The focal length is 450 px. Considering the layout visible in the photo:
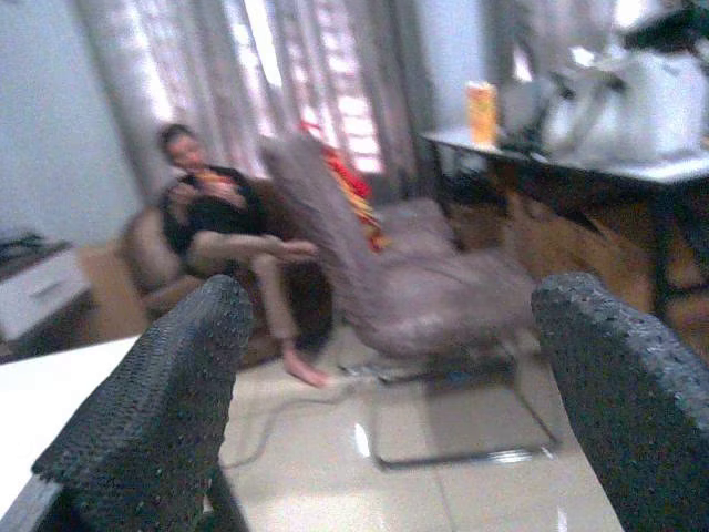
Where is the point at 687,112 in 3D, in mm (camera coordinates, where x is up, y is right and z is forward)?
(250, 539, 735)

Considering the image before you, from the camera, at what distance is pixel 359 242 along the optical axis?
45.21 inches

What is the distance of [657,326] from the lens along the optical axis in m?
0.068

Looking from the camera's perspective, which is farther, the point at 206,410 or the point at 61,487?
the point at 206,410

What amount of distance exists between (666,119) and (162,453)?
35.15 inches

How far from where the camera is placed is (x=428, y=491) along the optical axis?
3.355ft

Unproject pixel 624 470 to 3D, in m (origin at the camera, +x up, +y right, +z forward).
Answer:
(-0.033, 0.042, 0.071)

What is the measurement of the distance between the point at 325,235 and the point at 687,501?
2.979ft

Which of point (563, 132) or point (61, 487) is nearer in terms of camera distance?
point (61, 487)

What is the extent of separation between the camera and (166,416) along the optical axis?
0.205 ft

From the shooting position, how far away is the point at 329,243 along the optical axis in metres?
0.959

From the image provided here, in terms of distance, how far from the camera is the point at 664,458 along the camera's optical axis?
2.45 inches

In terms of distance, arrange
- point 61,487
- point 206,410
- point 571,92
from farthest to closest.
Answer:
point 571,92 → point 206,410 → point 61,487

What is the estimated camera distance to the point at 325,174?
113.2 cm

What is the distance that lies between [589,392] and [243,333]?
0.067 meters

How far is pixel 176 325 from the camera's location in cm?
7.5

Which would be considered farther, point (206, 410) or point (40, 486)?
point (206, 410)

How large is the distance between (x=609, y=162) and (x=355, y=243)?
1.849 feet

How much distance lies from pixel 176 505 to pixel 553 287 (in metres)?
0.075

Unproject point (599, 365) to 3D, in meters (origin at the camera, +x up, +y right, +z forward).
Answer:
(-0.017, 0.040, 0.074)

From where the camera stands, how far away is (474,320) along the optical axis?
95.6cm

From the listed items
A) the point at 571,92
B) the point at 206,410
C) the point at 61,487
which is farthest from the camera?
the point at 571,92
